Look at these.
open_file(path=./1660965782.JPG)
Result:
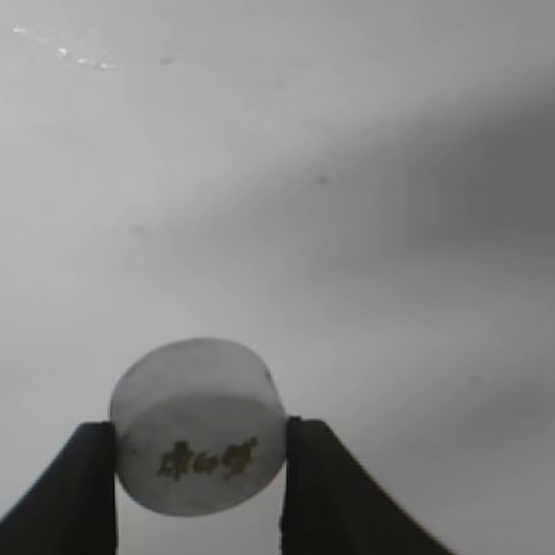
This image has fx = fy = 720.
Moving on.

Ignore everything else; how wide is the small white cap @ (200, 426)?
around 2.6 cm
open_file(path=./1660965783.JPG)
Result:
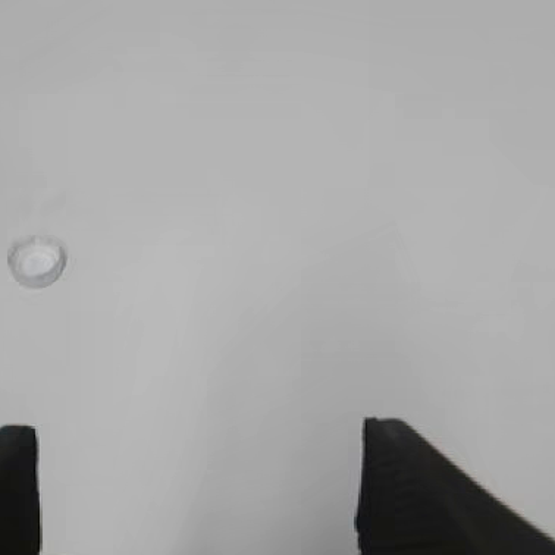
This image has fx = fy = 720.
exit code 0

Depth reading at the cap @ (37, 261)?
around 39.9 cm
